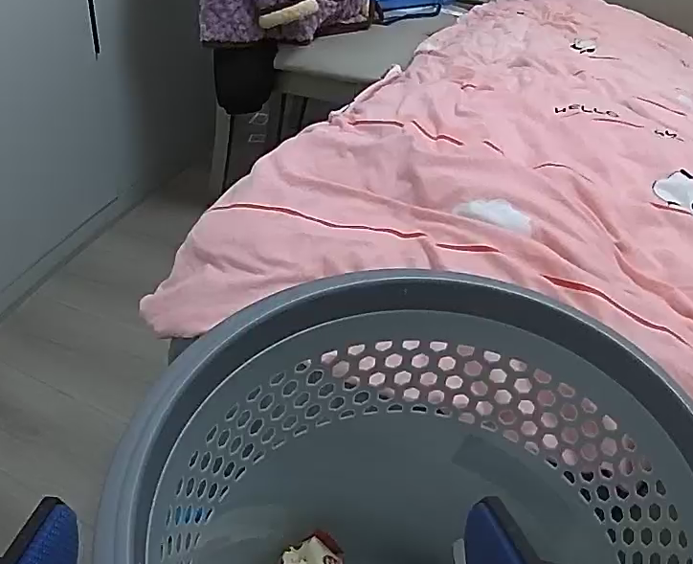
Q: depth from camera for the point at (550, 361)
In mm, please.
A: about 288 millimeters
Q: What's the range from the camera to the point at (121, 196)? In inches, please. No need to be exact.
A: about 57 inches
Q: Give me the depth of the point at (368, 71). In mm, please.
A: about 1149 millimeters
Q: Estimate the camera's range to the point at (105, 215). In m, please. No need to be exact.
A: about 1.43 meters
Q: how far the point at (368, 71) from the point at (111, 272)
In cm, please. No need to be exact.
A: about 74 centimeters
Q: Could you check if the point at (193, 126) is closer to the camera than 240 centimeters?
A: yes
